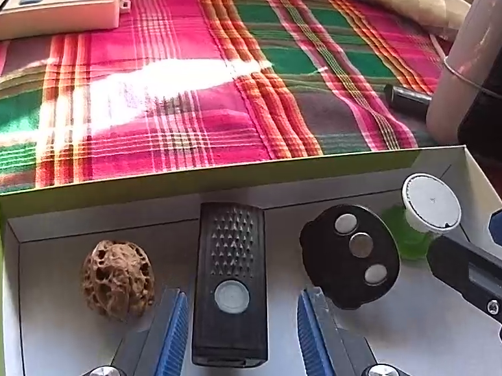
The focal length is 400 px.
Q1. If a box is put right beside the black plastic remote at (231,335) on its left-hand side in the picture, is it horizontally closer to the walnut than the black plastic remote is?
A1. yes

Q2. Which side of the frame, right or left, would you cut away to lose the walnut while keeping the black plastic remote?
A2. left

